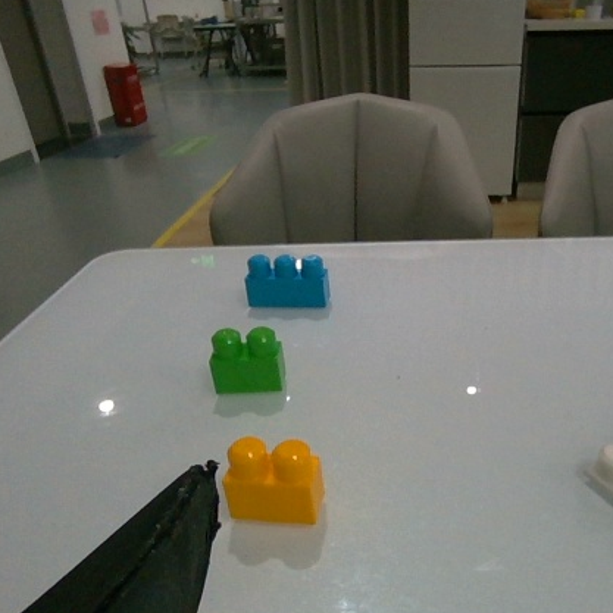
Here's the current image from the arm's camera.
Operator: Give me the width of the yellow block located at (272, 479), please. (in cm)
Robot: Best guess: 6.9 cm.
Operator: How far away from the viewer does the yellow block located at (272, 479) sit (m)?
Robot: Somewhere near 0.398 m.
